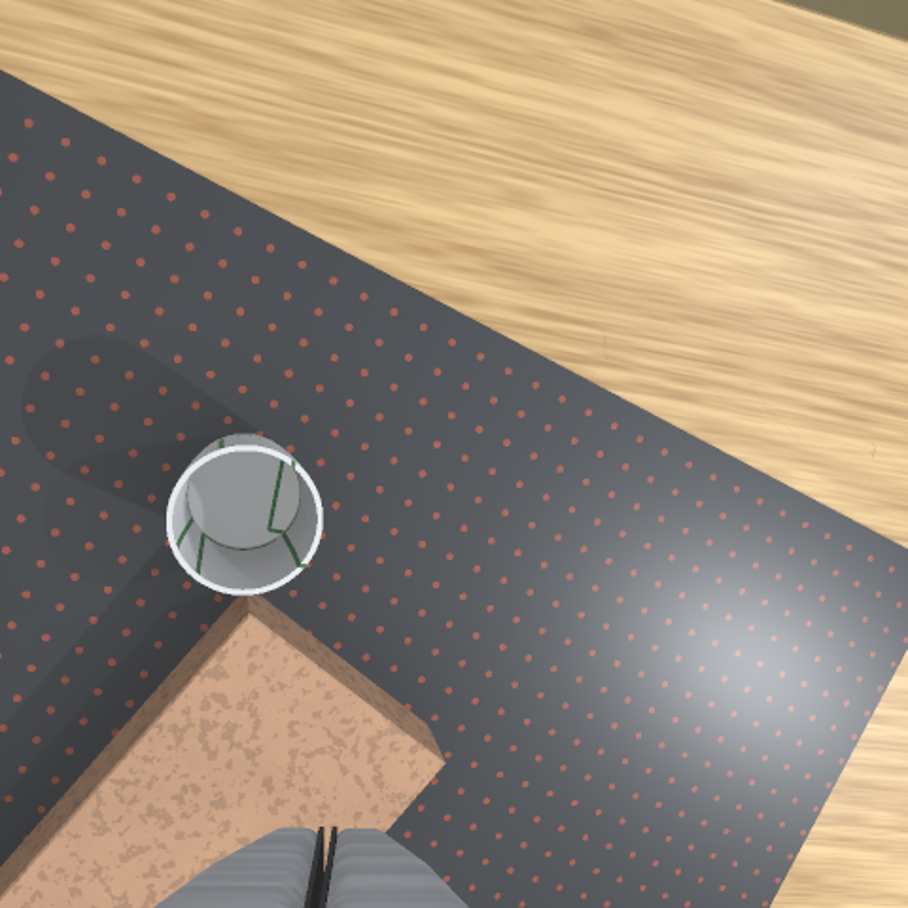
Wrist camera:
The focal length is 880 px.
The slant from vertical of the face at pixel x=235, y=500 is 90°.
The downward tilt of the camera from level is 73°.
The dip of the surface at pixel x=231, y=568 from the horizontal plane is 86°.
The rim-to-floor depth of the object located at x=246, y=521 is 3.9 centimetres.
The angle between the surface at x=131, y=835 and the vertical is 90°.
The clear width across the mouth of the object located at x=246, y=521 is 4.2 centimetres.
